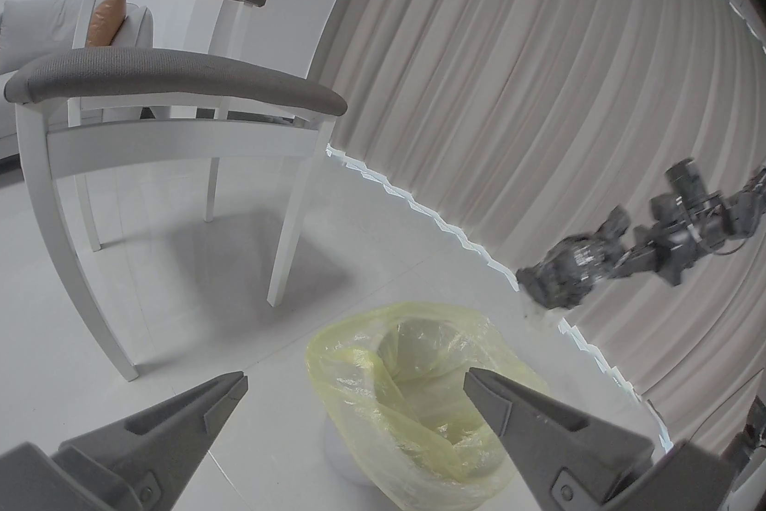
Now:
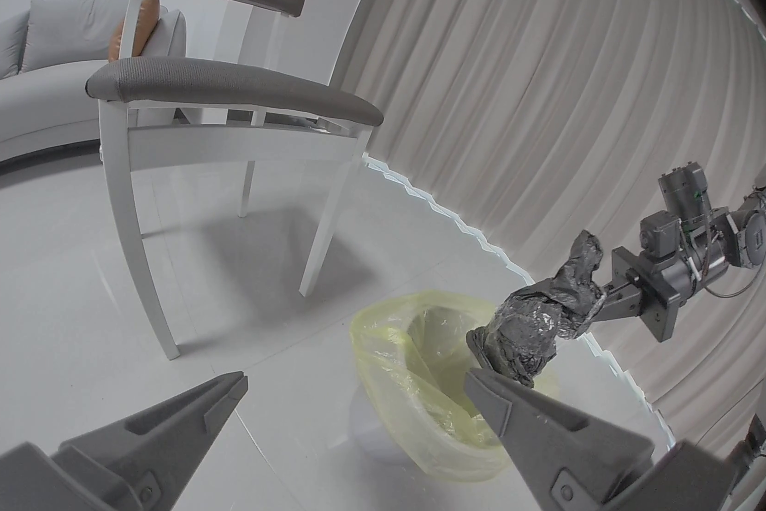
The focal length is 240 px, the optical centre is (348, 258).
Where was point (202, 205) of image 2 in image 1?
[166, 210]
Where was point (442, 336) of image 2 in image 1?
[419, 351]
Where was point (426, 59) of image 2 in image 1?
[403, 55]
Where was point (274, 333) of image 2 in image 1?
[240, 348]
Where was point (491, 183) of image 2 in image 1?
[471, 180]
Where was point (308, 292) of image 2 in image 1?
[276, 301]
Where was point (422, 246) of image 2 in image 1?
[401, 246]
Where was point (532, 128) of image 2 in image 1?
[511, 124]
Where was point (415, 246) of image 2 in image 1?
[393, 247]
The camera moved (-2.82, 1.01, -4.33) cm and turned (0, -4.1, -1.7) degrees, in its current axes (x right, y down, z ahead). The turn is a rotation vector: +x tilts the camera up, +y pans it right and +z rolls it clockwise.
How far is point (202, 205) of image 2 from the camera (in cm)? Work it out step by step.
In image 1: (166, 210)
Lens distortion: too large to triangulate
Depth by eye: about 71.1 cm
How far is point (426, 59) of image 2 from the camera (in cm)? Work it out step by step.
In image 1: (403, 55)
Lens distortion: too large to triangulate
Depth by eye: about 130.2 cm
